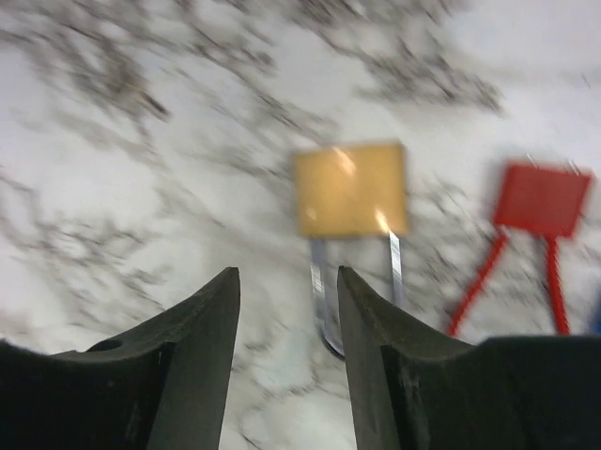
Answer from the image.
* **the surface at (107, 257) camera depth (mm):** 245
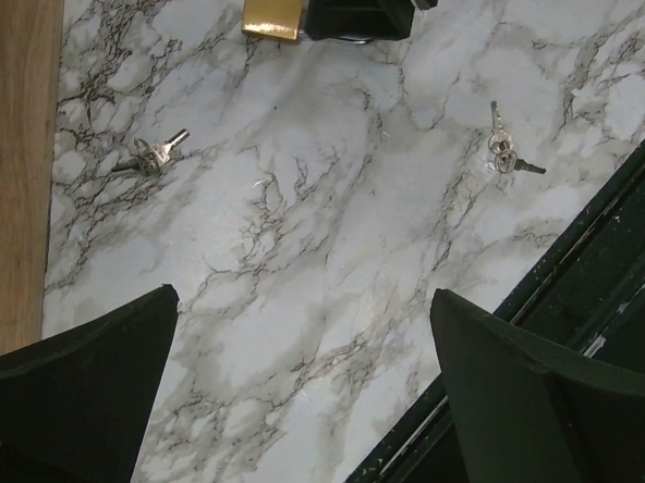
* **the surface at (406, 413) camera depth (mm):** 382
